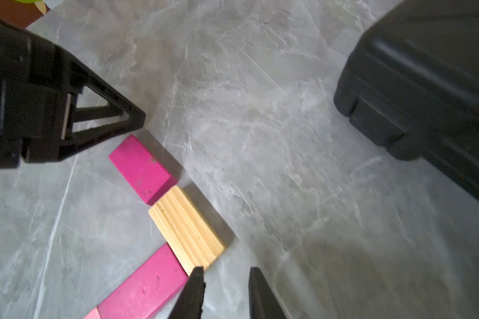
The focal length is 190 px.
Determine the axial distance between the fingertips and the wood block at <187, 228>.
4.3 centimeters or so.
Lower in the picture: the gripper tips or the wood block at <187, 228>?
The gripper tips are lower in the picture.
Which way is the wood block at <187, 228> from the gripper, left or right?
From what I can see, left.
